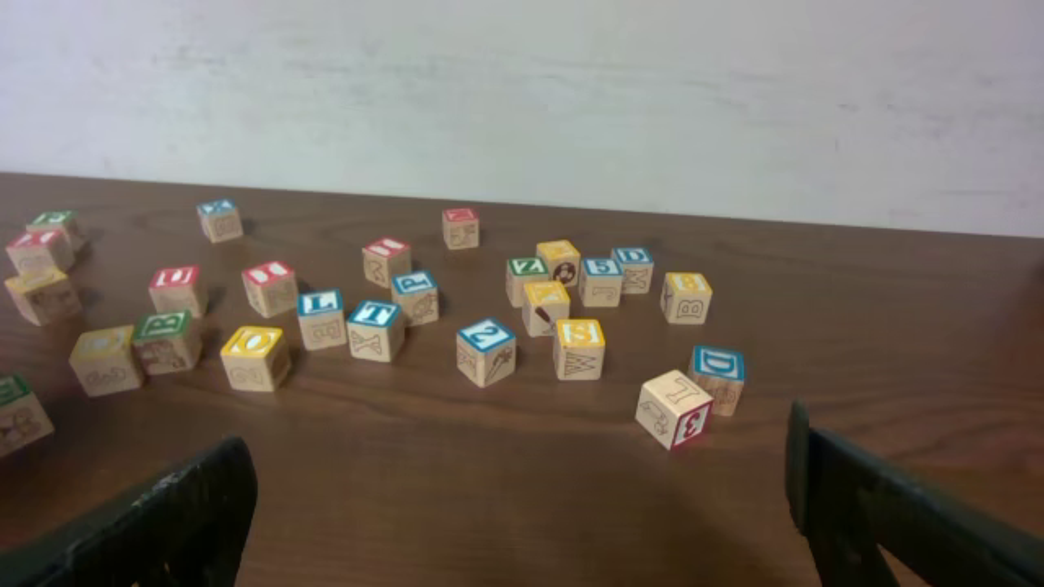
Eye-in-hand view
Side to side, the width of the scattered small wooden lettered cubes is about 32 millimeters.
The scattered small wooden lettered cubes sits 348 millimeters from the camera.
